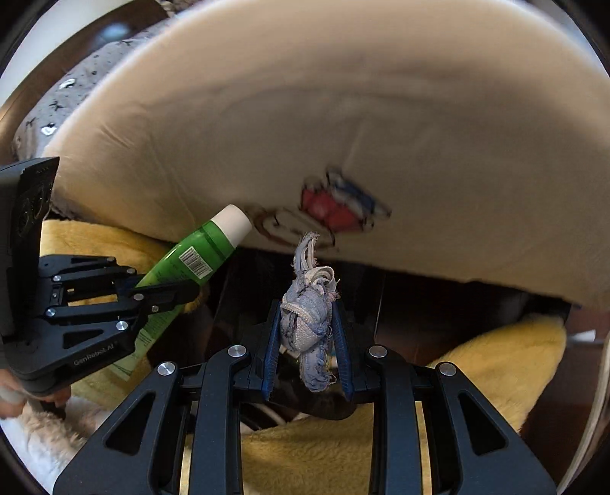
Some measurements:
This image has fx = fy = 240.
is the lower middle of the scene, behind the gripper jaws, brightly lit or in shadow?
it's mostly in dark shadow.
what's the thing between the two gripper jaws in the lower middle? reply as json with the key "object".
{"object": "knotted piece of frayed blue-grey fabric"}
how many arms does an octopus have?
eight arms
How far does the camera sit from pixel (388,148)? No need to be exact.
10 centimetres
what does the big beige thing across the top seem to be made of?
it looks like soft, padded fabric.
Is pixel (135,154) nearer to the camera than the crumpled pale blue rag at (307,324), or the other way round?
the crumpled pale blue rag at (307,324)
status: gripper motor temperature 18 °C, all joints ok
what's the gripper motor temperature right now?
the gripper motor is at 18 °C.
